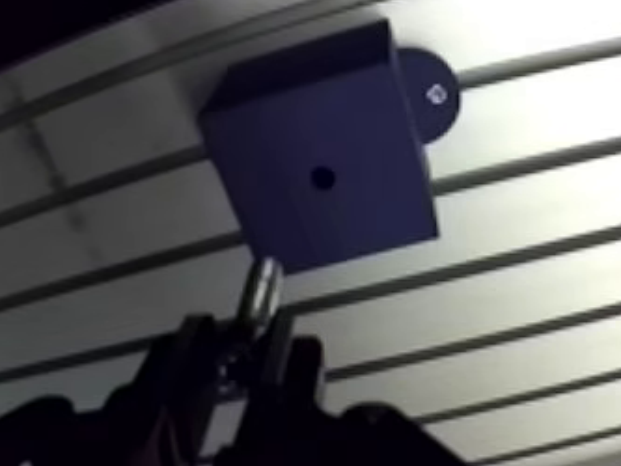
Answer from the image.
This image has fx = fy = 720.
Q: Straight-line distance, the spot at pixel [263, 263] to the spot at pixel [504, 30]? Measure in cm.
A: ~17.2 centimeters
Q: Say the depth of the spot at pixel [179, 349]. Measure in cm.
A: ~15.7 centimeters
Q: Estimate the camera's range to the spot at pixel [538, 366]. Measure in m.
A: ~0.395 meters
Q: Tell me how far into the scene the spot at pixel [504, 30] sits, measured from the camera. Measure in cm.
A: ~30.4 centimeters
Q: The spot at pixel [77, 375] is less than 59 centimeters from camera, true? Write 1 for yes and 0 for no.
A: 1
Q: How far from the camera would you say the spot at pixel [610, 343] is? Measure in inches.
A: ~15.1 inches
